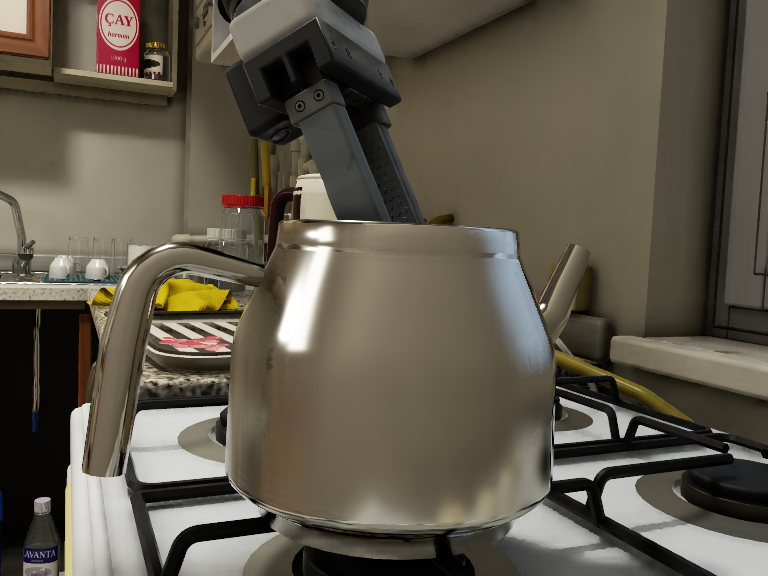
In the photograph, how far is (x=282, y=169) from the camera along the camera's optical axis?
222.7cm

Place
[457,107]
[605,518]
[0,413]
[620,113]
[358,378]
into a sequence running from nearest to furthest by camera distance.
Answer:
[358,378]
[605,518]
[620,113]
[457,107]
[0,413]

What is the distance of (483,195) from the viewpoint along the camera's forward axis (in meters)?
1.149

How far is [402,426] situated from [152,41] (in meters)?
2.259

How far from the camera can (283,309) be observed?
0.268 metres

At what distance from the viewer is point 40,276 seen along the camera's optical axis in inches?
74.31

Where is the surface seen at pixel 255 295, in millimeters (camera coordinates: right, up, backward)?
(-54, -3, -293)

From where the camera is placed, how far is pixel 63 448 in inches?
82.71

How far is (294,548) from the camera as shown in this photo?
33.8cm

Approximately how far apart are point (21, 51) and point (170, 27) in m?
0.516

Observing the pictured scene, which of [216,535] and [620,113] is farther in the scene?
[620,113]

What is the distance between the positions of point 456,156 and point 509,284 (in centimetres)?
98.5

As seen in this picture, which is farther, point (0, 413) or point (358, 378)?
point (0, 413)

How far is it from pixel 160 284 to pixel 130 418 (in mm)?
51

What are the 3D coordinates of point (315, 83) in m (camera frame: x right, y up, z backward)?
(-0.029, 0.085, -0.293)

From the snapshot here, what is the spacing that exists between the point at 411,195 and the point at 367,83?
56 millimetres

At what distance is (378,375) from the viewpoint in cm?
24.6

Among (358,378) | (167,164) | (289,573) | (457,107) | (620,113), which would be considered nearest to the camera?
(358,378)

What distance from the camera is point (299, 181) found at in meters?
1.125

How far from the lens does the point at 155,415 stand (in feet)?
1.905

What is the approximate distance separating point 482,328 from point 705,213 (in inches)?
27.48

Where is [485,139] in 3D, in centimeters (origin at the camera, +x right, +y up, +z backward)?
(16.5, 24.2, -114.6)

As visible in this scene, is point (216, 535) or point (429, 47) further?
point (429, 47)
